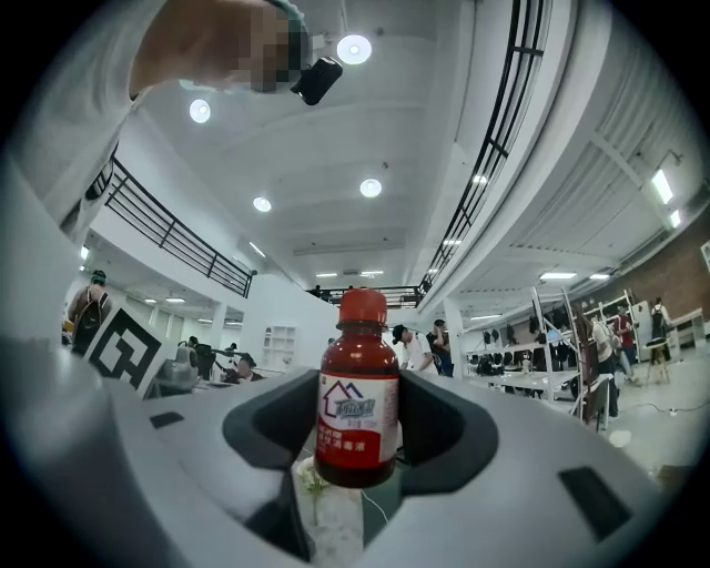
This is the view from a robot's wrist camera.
The distance between the camera and pixel (317, 325) comes out to 4.23 m.
From the camera's viewpoint, the farther of pixel (266, 170) and pixel (328, 193) is pixel (328, 193).
The photo places pixel (444, 281) at a depth of 3.20 m.
Pixel (454, 261) is at a depth of 2.63 m.
Of pixel (509, 284) and pixel (240, 230), the one farther from the camera is pixel (240, 230).
A straight line from pixel (328, 193) to pixel (454, 261) would be 4.17 m long.
